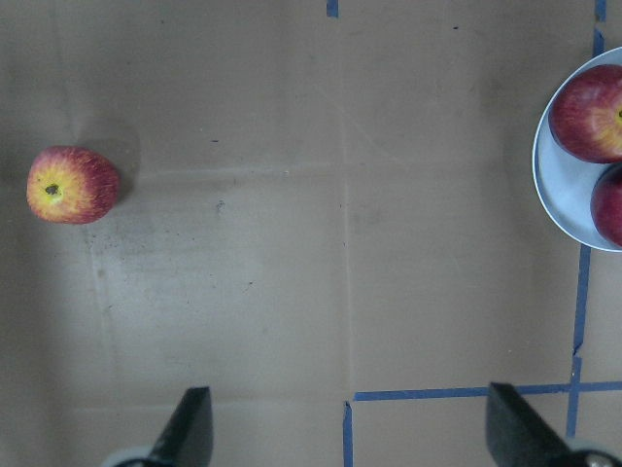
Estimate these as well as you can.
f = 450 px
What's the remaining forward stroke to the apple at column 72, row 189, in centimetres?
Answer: 22
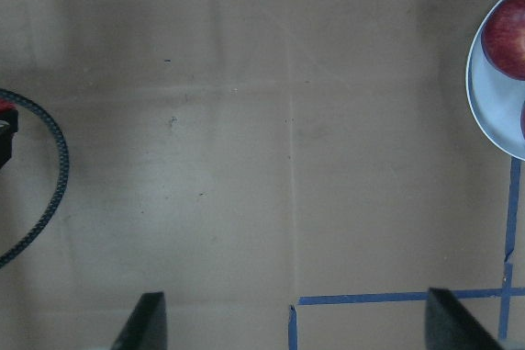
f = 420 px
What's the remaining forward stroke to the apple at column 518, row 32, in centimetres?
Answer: 20
